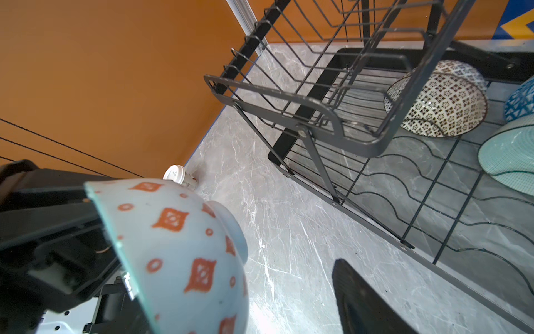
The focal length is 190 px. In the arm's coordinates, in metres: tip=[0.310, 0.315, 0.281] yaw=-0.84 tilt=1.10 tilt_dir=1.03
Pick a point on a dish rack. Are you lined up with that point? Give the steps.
Dish rack: at (408, 183)
Spot straight below the gripper: (258, 268)
Error right in the picture ≈ 0.125 m
Error up in the picture ≈ 0.118 m
Picture right, in the arm's axes = (cos(yaw), sin(yaw)) = (cos(-0.84), sin(-0.84)) = (0.667, -0.745)
Picture up, in the arm's axes = (-sin(yaw), cos(yaw)) = (0.745, 0.667)
Move = error right × picture right + error up × picture up = 0.125 × (0.667, -0.745) + 0.118 × (0.745, 0.667) = (0.171, -0.014) m
Goal = tip + move = (0.310, 0.315) + (0.171, -0.014) = (0.481, 0.301) m
Distance to move = √(0.171² + (-0.014)²) = 0.172 m
Lined up (within 0.02 m)? 0.172 ≥ 0.02, so no
